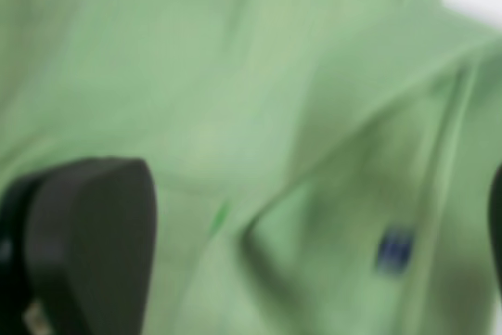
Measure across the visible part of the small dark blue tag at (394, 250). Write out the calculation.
Actual size ≈ 1.9 cm
Edges: (390, 273), (399, 228)
Apparent size = √((399 - 390)² + (273 - 228)²) = 46 px
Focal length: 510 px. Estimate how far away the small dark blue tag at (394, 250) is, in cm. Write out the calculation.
Depth = focal length · actual size / apparent size = 510 · 1.9 / 46 = 21.1 cm
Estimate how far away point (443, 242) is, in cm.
20.1
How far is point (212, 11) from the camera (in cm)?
27.6
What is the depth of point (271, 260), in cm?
22.3
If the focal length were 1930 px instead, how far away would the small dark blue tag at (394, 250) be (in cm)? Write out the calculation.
Depth = focal length · actual size / apparent size = 1930 · 1.9 / 46 = 79.7 cm
